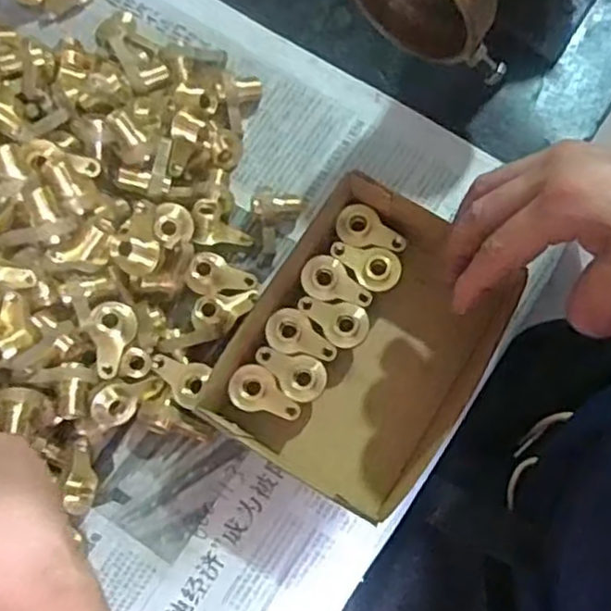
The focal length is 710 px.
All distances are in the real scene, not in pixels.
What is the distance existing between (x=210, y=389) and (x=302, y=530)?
9.6 centimetres

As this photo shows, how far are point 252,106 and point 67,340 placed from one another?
0.189 meters

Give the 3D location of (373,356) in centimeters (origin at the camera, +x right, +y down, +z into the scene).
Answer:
(4.2, 3.1, 42.2)

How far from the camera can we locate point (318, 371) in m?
0.400

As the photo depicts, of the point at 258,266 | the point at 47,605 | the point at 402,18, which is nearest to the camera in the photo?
the point at 47,605

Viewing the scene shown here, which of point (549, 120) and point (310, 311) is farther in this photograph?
point (549, 120)

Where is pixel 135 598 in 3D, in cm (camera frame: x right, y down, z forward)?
(-9.4, 16.4, 39.9)

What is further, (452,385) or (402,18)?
(452,385)

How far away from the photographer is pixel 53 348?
1.293ft

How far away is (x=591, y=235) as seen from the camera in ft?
0.946

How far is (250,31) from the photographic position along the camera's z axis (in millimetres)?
486

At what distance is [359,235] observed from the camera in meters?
0.412

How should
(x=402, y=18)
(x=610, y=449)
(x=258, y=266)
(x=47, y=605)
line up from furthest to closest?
(x=258, y=266) > (x=610, y=449) > (x=402, y=18) > (x=47, y=605)

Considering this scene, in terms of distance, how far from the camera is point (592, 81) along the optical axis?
455mm

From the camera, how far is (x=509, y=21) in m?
0.456

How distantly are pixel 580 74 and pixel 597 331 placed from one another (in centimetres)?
23.0

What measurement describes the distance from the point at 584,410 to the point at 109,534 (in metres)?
0.311

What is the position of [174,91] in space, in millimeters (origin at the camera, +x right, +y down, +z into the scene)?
(-80, -133, 460)

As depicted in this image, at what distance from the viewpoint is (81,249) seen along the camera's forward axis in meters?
0.395

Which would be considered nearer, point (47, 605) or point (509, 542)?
point (47, 605)

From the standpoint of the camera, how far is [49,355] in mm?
389

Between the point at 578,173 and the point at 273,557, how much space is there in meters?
0.262

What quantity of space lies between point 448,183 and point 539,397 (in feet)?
0.597
